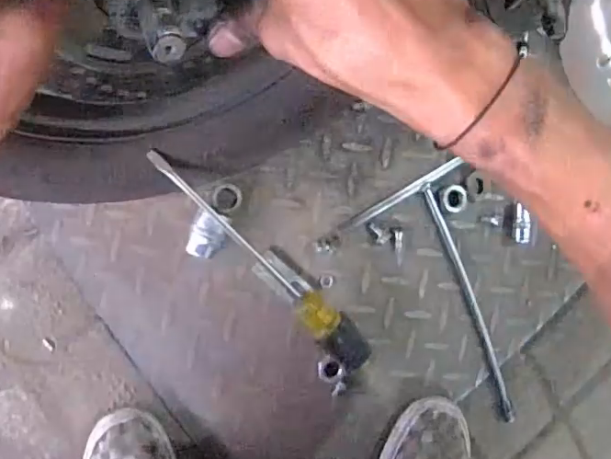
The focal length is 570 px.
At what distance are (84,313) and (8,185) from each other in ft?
0.607

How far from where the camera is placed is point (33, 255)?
20.25 inches

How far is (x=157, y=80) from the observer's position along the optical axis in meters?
0.329

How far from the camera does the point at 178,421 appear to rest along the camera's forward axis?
0.536 metres

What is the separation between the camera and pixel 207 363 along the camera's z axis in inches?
21.22

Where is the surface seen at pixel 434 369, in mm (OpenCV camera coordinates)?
(142, 145, 573)

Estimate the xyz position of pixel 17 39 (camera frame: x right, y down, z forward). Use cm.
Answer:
(-10.9, -7.4, 19.0)

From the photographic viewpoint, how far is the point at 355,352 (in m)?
0.536

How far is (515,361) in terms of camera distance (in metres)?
0.588

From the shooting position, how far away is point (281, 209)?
1.769 feet

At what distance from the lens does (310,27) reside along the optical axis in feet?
0.726

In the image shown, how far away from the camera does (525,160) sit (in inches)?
8.41

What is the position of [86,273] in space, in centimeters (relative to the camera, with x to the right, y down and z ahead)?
(-21.0, 4.5, 51.9)
